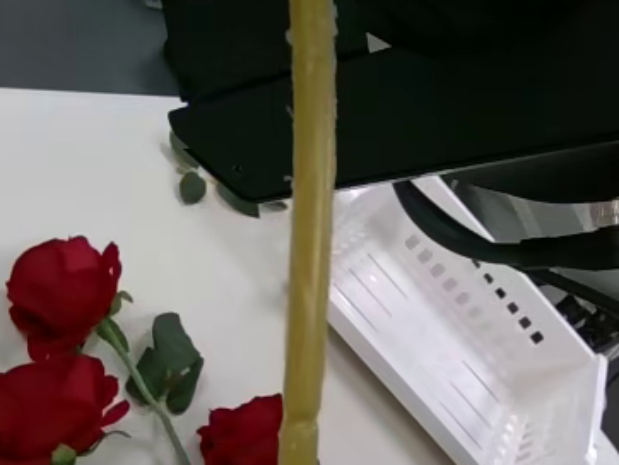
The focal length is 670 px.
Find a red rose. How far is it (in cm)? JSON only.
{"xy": [55, 296], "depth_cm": 43.5}
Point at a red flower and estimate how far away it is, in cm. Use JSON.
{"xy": [29, 414], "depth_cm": 36.8}
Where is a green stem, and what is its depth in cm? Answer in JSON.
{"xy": [103, 330], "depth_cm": 47.3}
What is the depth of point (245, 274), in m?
0.664
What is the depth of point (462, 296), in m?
0.894
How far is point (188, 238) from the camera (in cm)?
64.0
